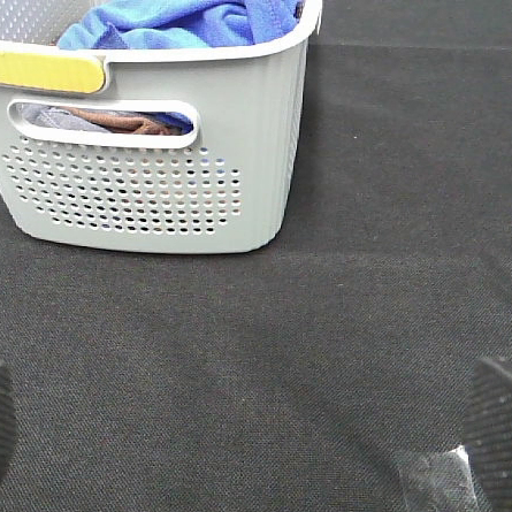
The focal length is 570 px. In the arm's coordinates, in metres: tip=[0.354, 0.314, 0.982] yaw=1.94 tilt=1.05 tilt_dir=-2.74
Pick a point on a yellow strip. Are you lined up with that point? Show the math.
Yellow strip: at (9, 63)
Where the gripper would land, going straight down: below the picture
Offset right in the picture ≈ -0.135 m
Offset up in the picture ≈ 0.240 m
Picture right, in the arm's axes = (cos(yaw), sin(yaw)) = (cos(1.94), sin(1.94)) = (-0.361, 0.933)
Picture up, in the arm's axes = (-sin(yaw), cos(yaw)) = (-0.933, -0.361)
Move = offset right · picture right + offset up · picture up = -0.135 · (-0.361, 0.933) + 0.240 · (-0.933, -0.361) = (-0.175, -0.213) m
Goal = tip + move = (0.354, 0.314) + (-0.175, -0.213) = (0.179, 0.101) m
Distance to move = √((-0.175)² + (-0.213)²) = 0.276 m
Lined up (within 0.02 m)? 0.276 ≥ 0.02, so no
